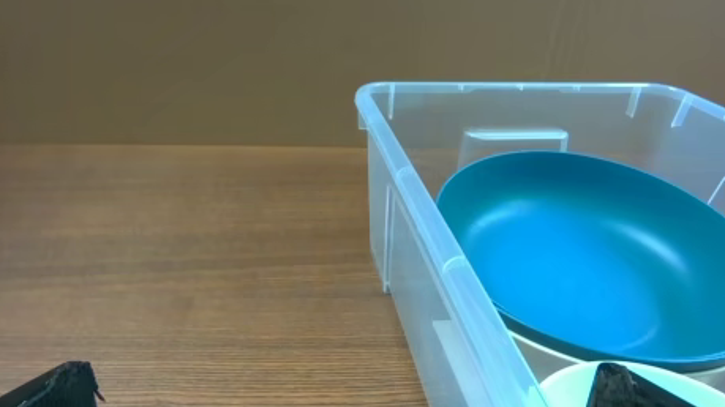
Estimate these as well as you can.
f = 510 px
Query: Could you work out the distance between the spot at x=7, y=100 and the blue bowl @ x=613, y=261? Give it in inches.
Result: 24.8
Query: Camera distance of the blue bowl @ x=613, y=261? Give it in inches.
Result: 15.2
Query: does the spot at x=7, y=100 sit closer to the lens than the spot at x=403, y=332 does
Result: nope
Query: Estimate depth: the spot at x=187, y=2. Give it in inches.
Result: 20.6
Query: How far from the camera would you say the spot at x=383, y=63 is? Give it in inches.
Result: 22.7
